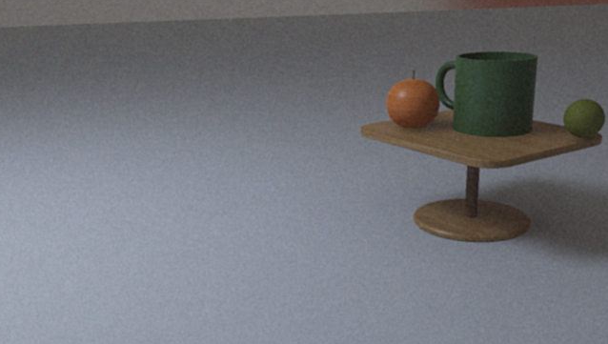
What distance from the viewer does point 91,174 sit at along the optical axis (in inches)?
41.21

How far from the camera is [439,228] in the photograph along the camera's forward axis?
77.8cm

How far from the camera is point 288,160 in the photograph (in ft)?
3.617

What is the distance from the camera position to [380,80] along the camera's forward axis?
1.876 meters

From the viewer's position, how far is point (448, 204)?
85.6 centimetres

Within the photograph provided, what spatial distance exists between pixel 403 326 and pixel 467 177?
27.1 cm

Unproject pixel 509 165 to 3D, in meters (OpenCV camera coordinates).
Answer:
(0.194, -0.006, 0.669)

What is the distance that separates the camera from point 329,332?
57.3 centimetres

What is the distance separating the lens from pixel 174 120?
142.9 cm

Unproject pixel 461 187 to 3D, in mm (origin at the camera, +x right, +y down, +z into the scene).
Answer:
(212, 21, 949)

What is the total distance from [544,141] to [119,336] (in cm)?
46.3

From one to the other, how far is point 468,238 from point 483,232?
0.019 meters

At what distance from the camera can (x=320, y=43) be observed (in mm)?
2880

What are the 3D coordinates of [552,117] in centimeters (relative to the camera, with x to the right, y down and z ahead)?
(47.6, -10.4, 136.7)

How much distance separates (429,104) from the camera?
2.553 ft
